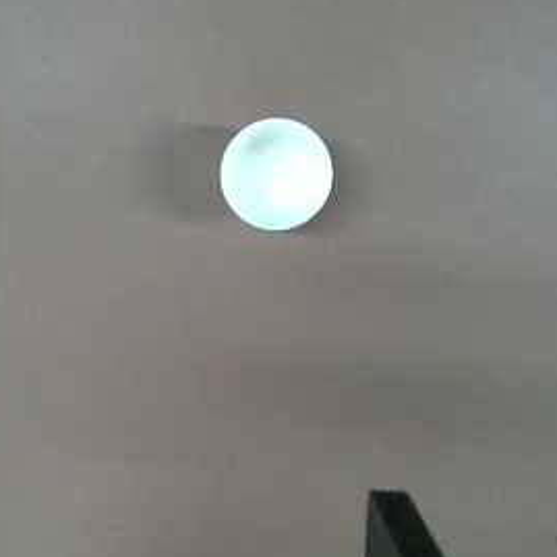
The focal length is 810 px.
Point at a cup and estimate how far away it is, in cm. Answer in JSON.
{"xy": [278, 170], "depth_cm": 56.8}
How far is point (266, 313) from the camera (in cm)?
65.3
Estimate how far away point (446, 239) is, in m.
0.643
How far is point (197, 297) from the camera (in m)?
0.652
